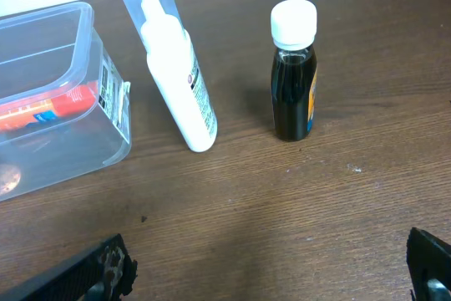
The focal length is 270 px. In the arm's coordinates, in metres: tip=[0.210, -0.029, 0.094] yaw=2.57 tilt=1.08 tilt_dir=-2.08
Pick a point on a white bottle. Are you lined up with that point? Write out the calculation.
White bottle: at (171, 59)
Spot straight below the gripper: (273, 297)
Gap right in the image: about -0.059 m
Gap up in the image: about 0.129 m
Image right, in the arm's axes = (cos(yaw), sin(yaw)) = (cos(2.57), sin(2.57)) = (-0.841, 0.541)
Image up, in the arm's axes = (-sin(yaw), cos(yaw)) = (-0.541, -0.841)
Move = gap right * image right + gap up * image up = -0.059 * (-0.841, 0.541) + 0.129 * (-0.541, -0.841) = (-0.020, -0.140) m
Goal = tip + move = (0.210, -0.029) + (-0.020, -0.140) = (0.190, -0.169) m
Distance to move = sqrt((-0.020)^2 + (-0.140)^2) = 0.141 m
Lined up (within 0.02 m)? 0.141 >= 0.02, so no
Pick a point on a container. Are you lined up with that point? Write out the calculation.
Container: at (60, 109)
Spot straight below the gripper: (273, 297)
Gap right in the image: about -0.144 m
Gap up in the image: about 0.108 m
Image right, in the arm's axes = (cos(yaw), sin(yaw)) = (cos(2.57), sin(2.57)) = (-0.841, 0.541)
Image up, in the arm's axes = (-sin(yaw), cos(yaw)) = (-0.541, -0.841)
Move = gap right * image right + gap up * image up = -0.144 * (-0.841, 0.541) + 0.108 * (-0.541, -0.841) = (0.063, -0.169) m
Goal = tip + move = (0.210, -0.029) + (0.063, -0.169) = (0.273, -0.198) m
Distance to move = sqrt(0.063^2 + (-0.169)^2) = 0.180 m
Lined up (within 0.02 m)? 0.180 >= 0.02, so no
